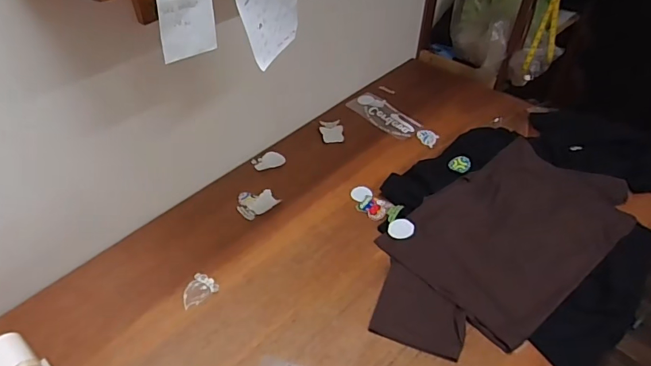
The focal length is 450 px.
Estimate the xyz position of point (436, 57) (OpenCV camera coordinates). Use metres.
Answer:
(0.404, -0.467, 1.708)

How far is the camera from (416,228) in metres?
1.066

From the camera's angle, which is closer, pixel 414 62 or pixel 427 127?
pixel 427 127

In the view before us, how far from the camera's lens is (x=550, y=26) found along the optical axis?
4.600 ft

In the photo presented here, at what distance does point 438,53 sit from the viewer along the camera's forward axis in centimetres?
170.2

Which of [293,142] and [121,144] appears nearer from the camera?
[121,144]

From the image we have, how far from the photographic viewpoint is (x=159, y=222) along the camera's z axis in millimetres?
1079

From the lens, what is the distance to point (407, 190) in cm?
114.2

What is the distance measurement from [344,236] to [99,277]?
56.0cm

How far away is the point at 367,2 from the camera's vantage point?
1355 mm

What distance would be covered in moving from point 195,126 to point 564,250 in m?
0.890

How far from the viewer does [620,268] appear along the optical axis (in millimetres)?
1024

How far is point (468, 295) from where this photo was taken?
0.967 metres

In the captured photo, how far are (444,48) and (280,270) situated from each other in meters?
1.119

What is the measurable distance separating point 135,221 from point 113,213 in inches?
2.48

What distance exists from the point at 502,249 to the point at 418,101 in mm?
618

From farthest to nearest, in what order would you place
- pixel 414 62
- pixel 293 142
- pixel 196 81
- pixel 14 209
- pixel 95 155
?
pixel 414 62, pixel 293 142, pixel 196 81, pixel 95 155, pixel 14 209

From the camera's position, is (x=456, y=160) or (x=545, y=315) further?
(x=456, y=160)

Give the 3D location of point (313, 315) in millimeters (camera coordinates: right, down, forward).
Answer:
(-27, 271, 915)

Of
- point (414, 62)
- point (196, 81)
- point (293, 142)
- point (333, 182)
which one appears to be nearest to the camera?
point (196, 81)

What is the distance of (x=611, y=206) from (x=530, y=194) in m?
0.184

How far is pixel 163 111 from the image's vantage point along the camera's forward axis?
3.261 ft

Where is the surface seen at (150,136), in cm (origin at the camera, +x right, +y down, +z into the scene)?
(-40.3, -10.6, 99.9)
